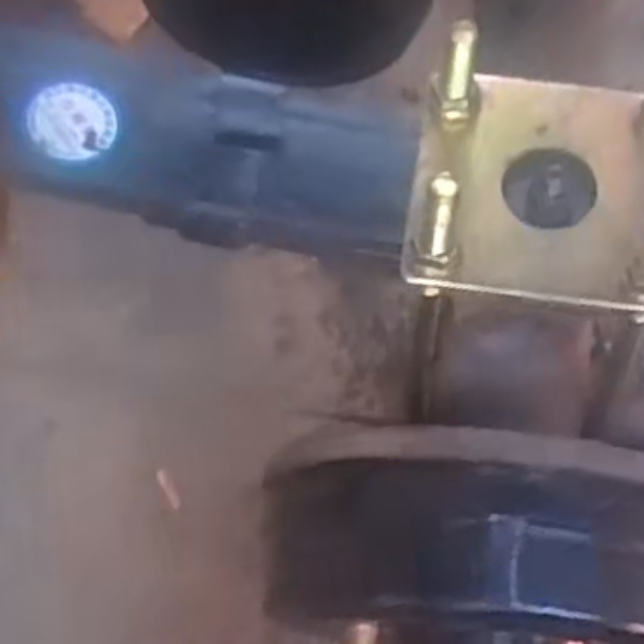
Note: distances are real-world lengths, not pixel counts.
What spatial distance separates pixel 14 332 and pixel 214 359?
0.123m

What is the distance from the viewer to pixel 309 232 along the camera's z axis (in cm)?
35.0

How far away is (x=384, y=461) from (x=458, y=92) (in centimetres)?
11.8

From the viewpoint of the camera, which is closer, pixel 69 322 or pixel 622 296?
pixel 622 296

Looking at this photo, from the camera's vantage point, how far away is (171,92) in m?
0.359

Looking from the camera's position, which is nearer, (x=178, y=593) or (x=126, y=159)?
(x=126, y=159)

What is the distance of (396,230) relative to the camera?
355 millimetres

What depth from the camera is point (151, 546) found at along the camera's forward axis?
2.190ft

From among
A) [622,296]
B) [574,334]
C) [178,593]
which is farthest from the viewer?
[178,593]

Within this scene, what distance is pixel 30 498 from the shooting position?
26.50 inches

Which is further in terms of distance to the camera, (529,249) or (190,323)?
(190,323)

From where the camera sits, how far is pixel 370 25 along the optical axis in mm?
479

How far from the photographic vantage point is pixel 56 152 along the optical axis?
13.59 inches

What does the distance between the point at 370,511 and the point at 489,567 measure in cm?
4.2

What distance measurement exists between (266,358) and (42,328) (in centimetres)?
13.8

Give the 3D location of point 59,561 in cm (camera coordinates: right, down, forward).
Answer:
(-15.5, 14.2, 66.3)

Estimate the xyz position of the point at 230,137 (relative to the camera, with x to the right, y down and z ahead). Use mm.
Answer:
(-28, -57, 356)

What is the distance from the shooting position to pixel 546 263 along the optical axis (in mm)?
340

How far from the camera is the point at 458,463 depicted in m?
0.342

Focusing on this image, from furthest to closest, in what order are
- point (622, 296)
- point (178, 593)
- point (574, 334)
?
point (178, 593)
point (574, 334)
point (622, 296)

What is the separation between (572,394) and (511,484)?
87mm

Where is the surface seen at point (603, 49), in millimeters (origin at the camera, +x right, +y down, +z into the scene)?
(186, -180, 740)

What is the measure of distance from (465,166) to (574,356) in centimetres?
10.0
